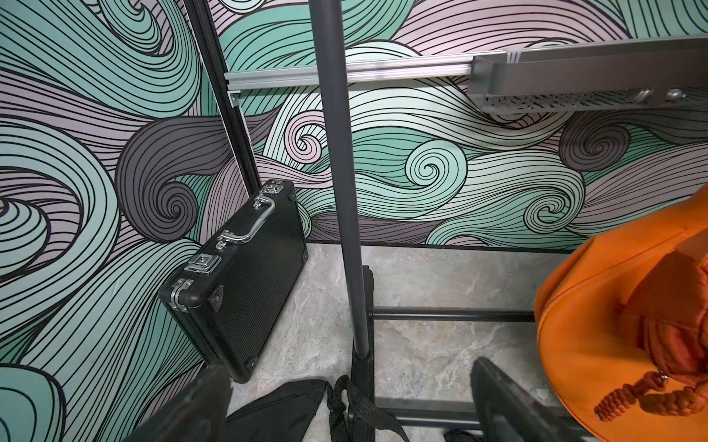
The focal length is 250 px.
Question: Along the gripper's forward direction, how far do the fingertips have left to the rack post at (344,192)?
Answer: 16.1 centimetres

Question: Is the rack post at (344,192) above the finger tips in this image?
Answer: yep

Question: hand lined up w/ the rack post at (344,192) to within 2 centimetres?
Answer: yep

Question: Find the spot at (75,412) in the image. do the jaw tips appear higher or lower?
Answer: higher

